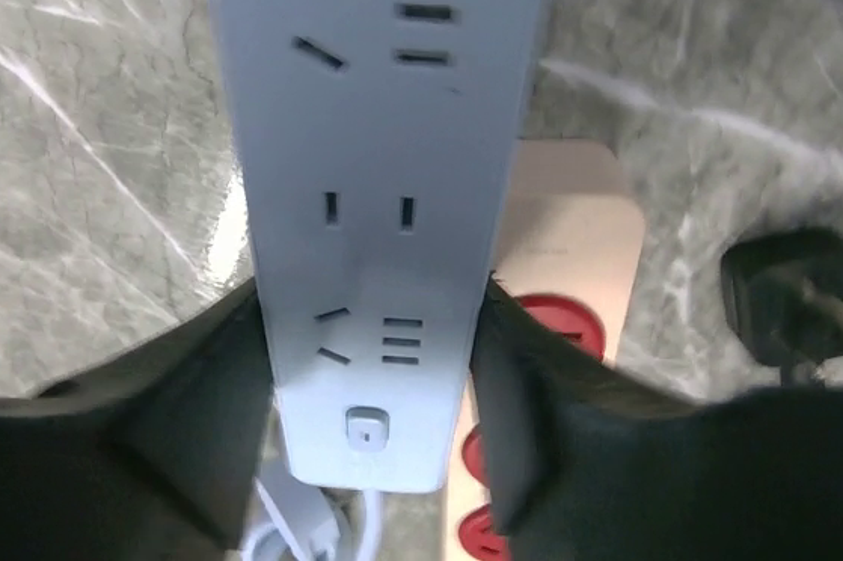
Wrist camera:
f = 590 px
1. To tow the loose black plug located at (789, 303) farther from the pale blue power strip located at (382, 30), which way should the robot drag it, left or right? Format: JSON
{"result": "right"}
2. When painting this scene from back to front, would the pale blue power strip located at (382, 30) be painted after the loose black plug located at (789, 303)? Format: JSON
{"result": "yes"}
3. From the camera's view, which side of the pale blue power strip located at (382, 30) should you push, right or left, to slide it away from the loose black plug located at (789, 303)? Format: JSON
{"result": "right"}
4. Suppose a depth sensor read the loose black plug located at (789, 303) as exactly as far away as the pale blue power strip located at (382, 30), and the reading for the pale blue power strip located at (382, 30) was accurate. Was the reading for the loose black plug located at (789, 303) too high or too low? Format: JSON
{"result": "too low"}
